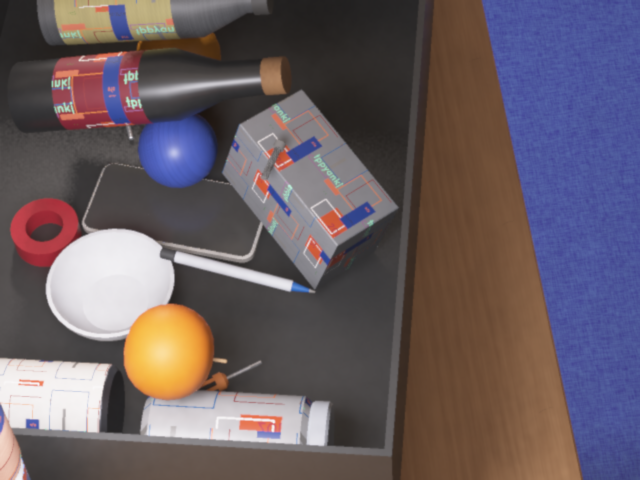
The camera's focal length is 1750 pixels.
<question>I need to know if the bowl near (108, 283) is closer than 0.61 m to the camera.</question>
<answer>No.</answer>
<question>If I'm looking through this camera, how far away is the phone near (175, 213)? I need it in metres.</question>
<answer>Approximately 1.48 m.</answer>
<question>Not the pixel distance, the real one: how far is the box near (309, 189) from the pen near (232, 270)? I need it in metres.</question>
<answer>Approximately 0.10 m.</answer>
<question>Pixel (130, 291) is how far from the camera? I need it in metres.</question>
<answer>Approximately 1.44 m.</answer>
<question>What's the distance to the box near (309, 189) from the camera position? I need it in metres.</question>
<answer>Approximately 1.37 m.</answer>
